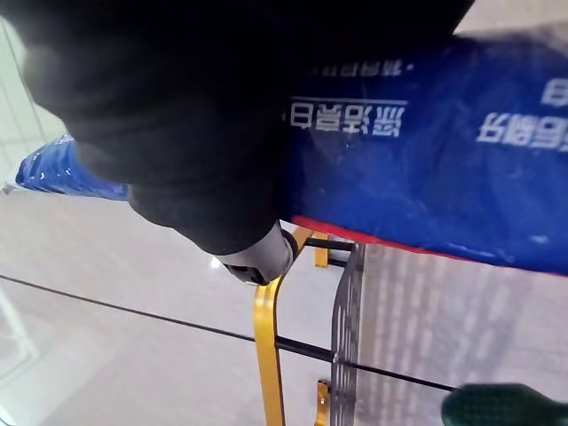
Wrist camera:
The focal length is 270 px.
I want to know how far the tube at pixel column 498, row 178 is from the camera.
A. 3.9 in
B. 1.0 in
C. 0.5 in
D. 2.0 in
D

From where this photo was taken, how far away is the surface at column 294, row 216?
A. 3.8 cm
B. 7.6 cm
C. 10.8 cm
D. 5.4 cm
B

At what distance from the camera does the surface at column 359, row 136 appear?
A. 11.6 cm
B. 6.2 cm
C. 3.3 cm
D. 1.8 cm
B

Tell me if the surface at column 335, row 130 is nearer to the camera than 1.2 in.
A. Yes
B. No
B

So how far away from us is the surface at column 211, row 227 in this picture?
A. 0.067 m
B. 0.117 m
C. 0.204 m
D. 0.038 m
A

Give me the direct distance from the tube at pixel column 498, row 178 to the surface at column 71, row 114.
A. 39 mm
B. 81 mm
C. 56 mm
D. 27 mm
B

